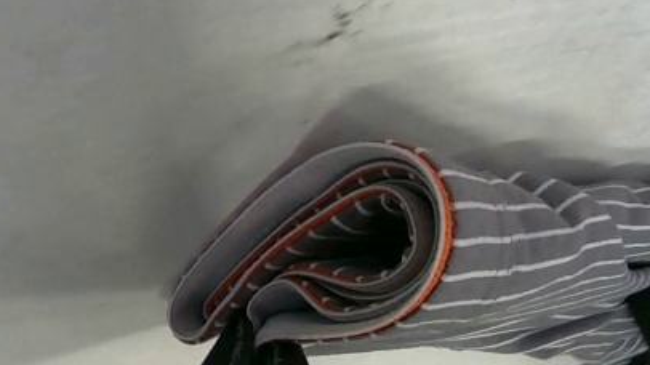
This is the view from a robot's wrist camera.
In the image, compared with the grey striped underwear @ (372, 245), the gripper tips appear lower.
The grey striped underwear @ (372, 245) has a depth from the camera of 14 centimetres.
